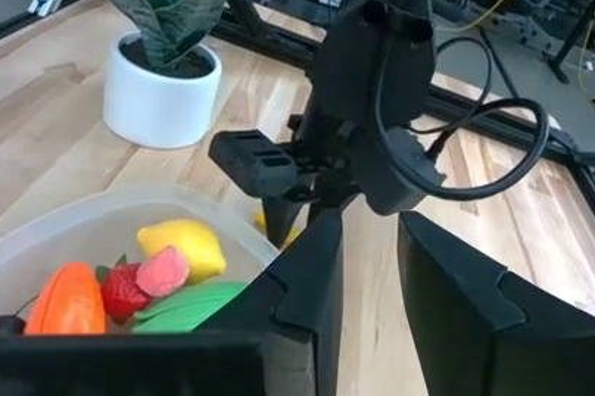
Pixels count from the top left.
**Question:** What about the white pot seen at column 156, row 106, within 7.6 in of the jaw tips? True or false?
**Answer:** False

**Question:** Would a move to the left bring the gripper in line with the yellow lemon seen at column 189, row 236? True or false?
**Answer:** True

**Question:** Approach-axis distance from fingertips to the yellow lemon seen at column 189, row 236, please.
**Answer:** Estimated 7 in.

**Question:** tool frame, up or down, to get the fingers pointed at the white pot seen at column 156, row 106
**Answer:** Shift down.

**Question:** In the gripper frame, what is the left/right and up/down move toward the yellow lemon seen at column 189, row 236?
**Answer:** Shift 4 in left and 4 in down.

